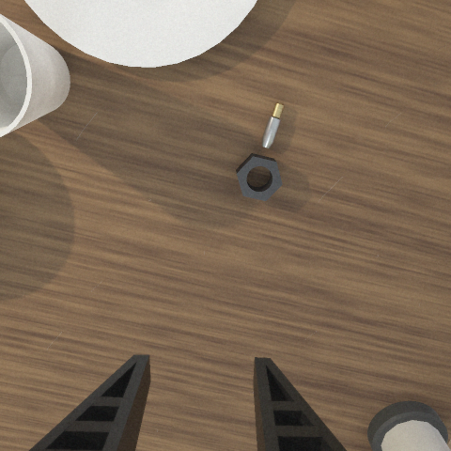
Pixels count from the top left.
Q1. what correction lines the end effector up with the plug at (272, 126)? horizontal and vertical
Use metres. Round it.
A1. 0.05 m right and 0.04 m up.

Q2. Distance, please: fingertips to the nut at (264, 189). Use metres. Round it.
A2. 0.28 m.

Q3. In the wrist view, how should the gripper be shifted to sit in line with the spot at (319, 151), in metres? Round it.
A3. 0.10 m right and 0.02 m up.

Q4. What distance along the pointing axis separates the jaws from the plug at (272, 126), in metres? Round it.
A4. 0.28 m.

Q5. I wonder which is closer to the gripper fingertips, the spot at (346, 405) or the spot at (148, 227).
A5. The spot at (148, 227).

